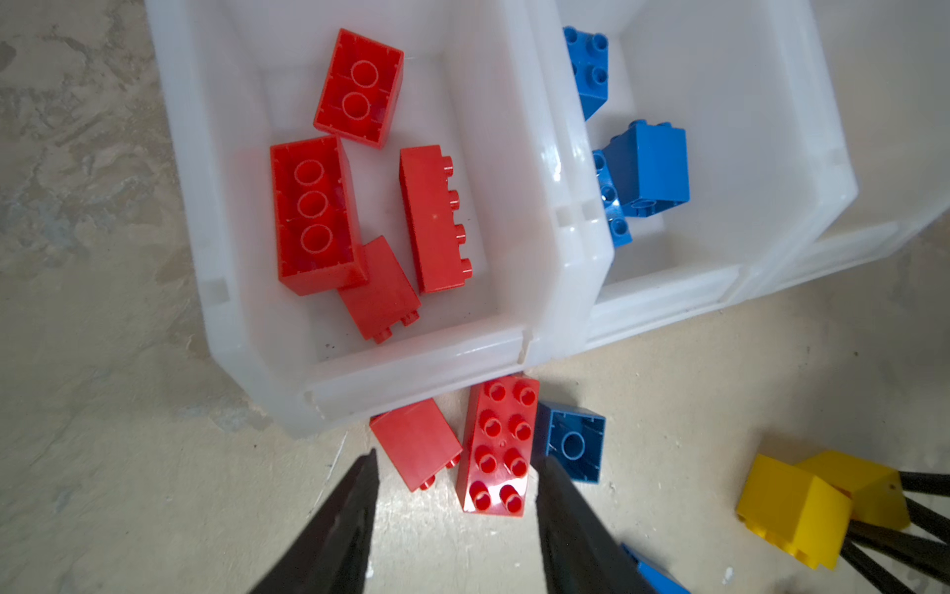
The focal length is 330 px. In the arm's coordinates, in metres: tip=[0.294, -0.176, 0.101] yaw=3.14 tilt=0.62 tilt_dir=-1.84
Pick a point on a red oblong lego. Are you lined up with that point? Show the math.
Red oblong lego: at (443, 271)
Spot straight below the gripper: (429, 417)
Offset right in the picture ≈ 0.004 m
Offset up in the picture ≈ 0.065 m
Picture right, in the arm's axes = (cos(yaw), sin(yaw)) = (cos(3.14), sin(3.14)) = (-1.000, 0.002)
Picture up, in the arm's axes = (-sin(yaw), cos(yaw)) = (-0.002, -1.000)
Move = offset right · picture right + offset up · picture up = 0.004 · (-1.000, 0.002) + 0.065 · (-0.002, -1.000) = (-0.004, -0.065) m
Goal = tip + move = (0.294, -0.176) + (-0.004, -0.065) = (0.290, -0.241) m
Distance to move = √((-0.004)² + (-0.065)²) = 0.065 m
Lined up (within 0.02 m)? 0.065 ≥ 0.02, so no
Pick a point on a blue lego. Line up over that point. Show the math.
Blue lego: at (569, 427)
Spot straight below the gripper: (429, 417)
Offset right in the picture ≈ 0.076 m
Offset up in the picture ≈ -0.009 m
Picture right, in the arm's axes = (cos(yaw), sin(yaw)) = (cos(3.14), sin(3.14)) = (-1.000, 0.002)
Picture up, in the arm's axes = (-sin(yaw), cos(yaw)) = (-0.002, -1.000)
Move = offset right · picture right + offset up · picture up = 0.076 · (-1.000, 0.002) + (-0.009) · (-0.002, -1.000) = (-0.076, 0.009) m
Goal = tip + move = (0.294, -0.176) + (-0.076, 0.009) = (0.218, -0.167) m
Distance to move = √((-0.076)² + 0.009²) = 0.077 m
Lined up already (within 0.02 m)? 0.077 ≥ 0.02, so no
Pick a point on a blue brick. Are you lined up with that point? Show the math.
Blue brick: at (644, 153)
Spot straight below the gripper: (429, 417)
Offset right in the picture ≈ 0.113 m
Offset up in the picture ≈ 0.127 m
Picture right, in the arm's axes = (cos(yaw), sin(yaw)) = (cos(3.14), sin(3.14)) = (-1.000, 0.002)
Picture up, in the arm's axes = (-sin(yaw), cos(yaw)) = (-0.002, -1.000)
Move = offset right · picture right + offset up · picture up = 0.113 · (-1.000, 0.002) + 0.127 · (-0.002, -1.000) = (-0.113, -0.127) m
Goal = tip + move = (0.294, -0.176) + (-0.113, -0.127) = (0.181, -0.303) m
Distance to move = √((-0.113)² + (-0.127)²) = 0.170 m
Lined up (within 0.02 m)? 0.170 ≥ 0.02, so no
